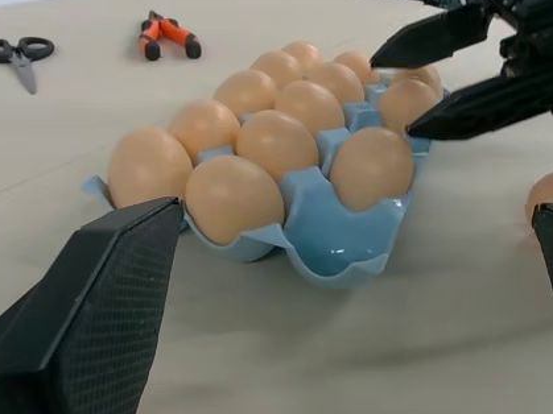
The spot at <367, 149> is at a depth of 24.6 cm.
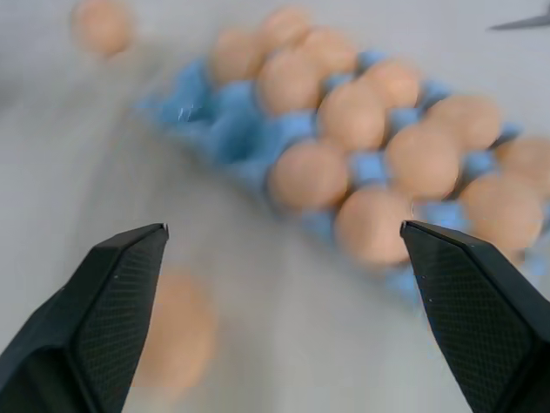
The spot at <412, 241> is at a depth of 10.0 cm.
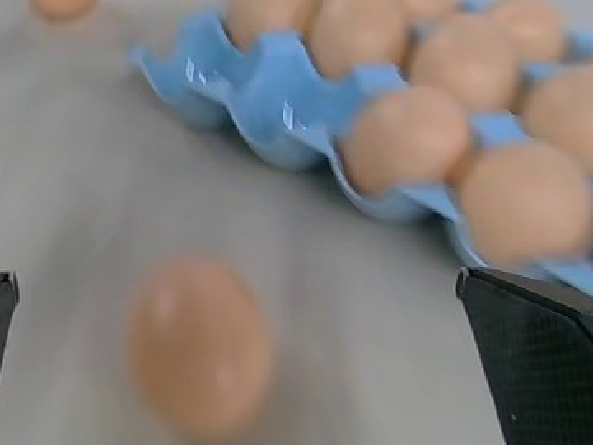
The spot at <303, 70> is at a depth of 27.8 cm.
